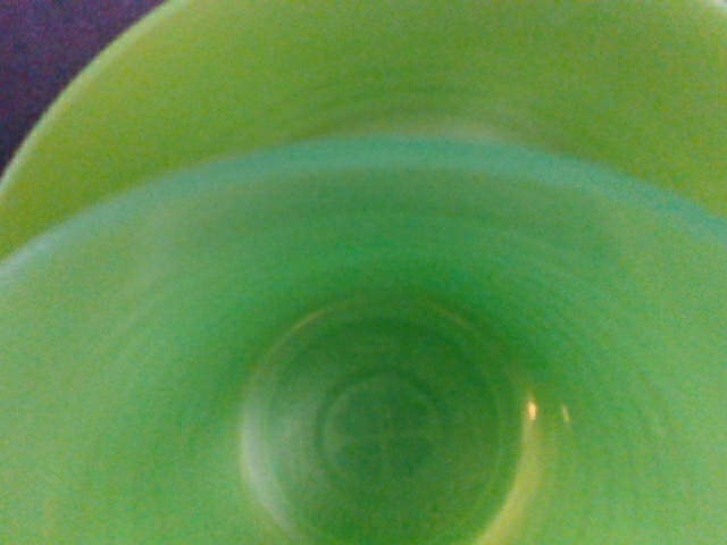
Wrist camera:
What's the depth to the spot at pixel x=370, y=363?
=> approximately 5.0 inches
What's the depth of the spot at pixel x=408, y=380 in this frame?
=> approximately 5.0 inches
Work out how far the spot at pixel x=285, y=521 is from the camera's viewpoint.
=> approximately 5.0 inches
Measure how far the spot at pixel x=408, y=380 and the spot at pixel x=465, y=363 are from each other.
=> approximately 0.4 inches
